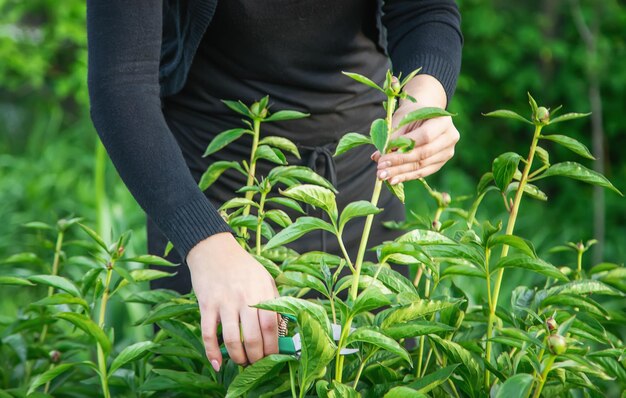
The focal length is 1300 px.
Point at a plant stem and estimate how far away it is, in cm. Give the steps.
Location: (509, 231)
Edges: (485, 381), (535, 125)
Size in pixels = sqrt((535 - 485)^2 + (381 - 125)^2) = 261 px
Real size ≈ 31.3 cm
Distance from the camera = focal length * real size / size in pixels = 1300 * 31.3 / 261 = 155.9 cm
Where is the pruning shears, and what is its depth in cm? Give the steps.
Location: (297, 340)
Edges: (220, 347), (357, 349)
Size in pixels = sqrt((357 - 220)^2 + (349 - 347)^2) = 137 px
Real size ≈ 15.9 cm
Distance from the camera = focal length * real size / size in pixels = 1300 * 15.9 / 137 = 150.9 cm
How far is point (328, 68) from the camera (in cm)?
204.9
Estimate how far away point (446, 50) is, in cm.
192.2
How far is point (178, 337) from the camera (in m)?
1.607
